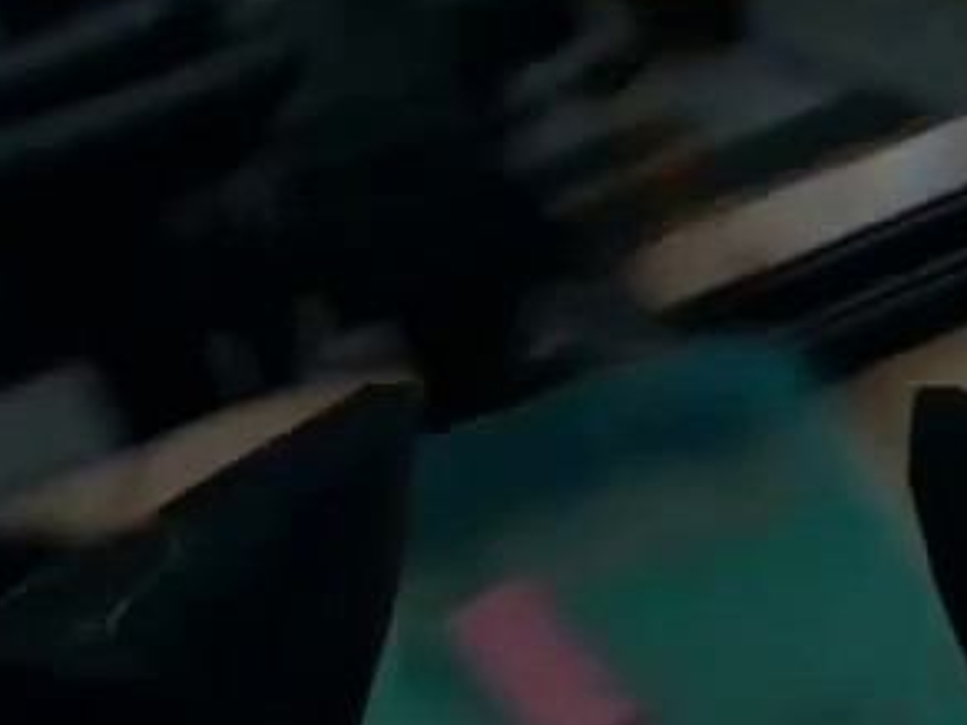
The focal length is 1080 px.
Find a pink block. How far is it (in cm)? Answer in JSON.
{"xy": [574, 716], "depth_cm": 28.8}
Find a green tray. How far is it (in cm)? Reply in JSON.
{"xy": [670, 488], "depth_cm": 37.3}
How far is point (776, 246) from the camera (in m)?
0.514
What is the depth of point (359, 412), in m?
0.097
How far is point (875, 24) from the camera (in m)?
3.561
